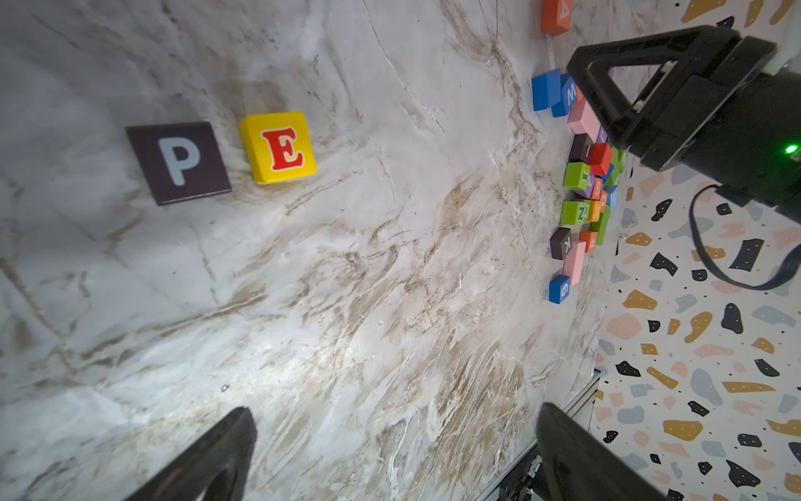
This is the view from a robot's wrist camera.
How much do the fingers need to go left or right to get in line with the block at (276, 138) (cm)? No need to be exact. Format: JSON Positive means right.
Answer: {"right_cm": -6}
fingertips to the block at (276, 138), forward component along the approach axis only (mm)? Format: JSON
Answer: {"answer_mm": 84}
